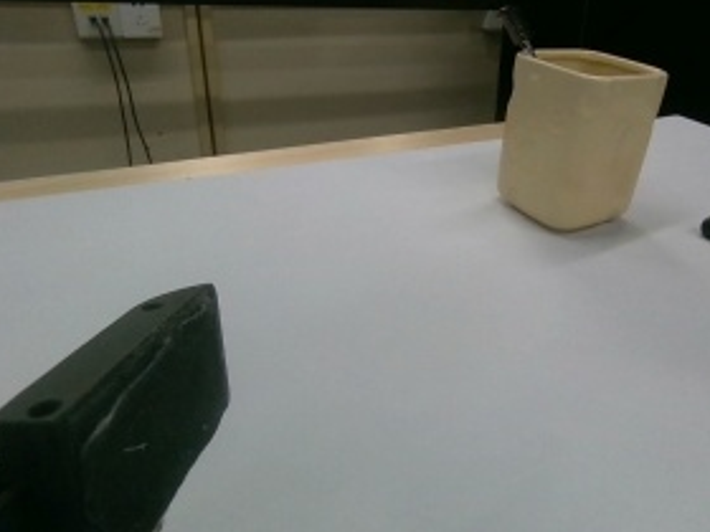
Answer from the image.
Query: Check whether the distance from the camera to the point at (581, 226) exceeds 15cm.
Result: Yes
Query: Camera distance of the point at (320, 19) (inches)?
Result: 59.9
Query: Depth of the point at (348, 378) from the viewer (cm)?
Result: 25.0
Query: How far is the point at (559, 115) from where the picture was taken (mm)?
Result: 336
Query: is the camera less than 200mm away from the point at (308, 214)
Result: No
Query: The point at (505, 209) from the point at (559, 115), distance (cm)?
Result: 8.8
